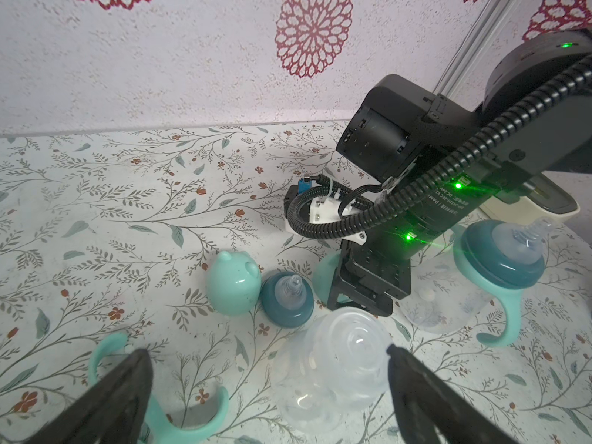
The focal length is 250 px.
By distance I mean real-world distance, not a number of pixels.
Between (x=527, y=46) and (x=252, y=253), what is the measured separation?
311 mm

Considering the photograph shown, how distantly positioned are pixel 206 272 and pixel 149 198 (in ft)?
0.484

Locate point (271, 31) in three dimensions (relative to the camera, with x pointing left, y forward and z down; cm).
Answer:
(4.6, 44.7, -32.6)

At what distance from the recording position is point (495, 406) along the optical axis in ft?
1.007

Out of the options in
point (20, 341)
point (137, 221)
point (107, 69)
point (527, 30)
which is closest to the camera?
point (20, 341)

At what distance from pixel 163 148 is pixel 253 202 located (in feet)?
0.628

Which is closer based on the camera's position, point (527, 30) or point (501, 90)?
point (501, 90)

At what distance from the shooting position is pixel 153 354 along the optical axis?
0.249 metres

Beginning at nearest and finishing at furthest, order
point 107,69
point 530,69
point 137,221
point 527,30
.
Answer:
point 530,69 → point 137,221 → point 107,69 → point 527,30

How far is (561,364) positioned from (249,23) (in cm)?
66.4

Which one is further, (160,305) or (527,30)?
(527,30)

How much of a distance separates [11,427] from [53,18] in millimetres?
464

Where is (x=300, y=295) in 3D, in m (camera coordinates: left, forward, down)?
(-0.003, 0.294, 0.081)

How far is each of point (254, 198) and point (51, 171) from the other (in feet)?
1.013

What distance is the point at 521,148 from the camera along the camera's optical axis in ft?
0.525

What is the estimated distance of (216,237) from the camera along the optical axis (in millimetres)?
347

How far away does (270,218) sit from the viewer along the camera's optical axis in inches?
15.39

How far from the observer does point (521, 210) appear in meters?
0.494

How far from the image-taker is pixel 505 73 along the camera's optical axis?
0.554 feet

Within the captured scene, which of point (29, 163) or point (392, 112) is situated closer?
point (392, 112)

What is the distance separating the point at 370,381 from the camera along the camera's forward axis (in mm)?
150

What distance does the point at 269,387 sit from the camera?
0.260 meters

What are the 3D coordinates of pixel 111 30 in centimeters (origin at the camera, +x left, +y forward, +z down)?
(28.3, 35.4, -27.5)
